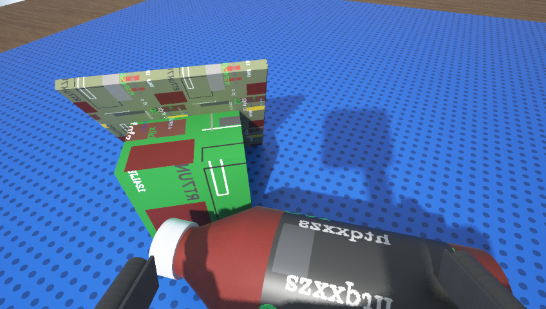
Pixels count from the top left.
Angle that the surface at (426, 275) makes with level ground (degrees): 2
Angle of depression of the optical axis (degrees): 43
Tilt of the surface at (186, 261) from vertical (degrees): 40
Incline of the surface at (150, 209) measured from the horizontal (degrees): 90
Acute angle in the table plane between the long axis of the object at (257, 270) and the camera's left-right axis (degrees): 14
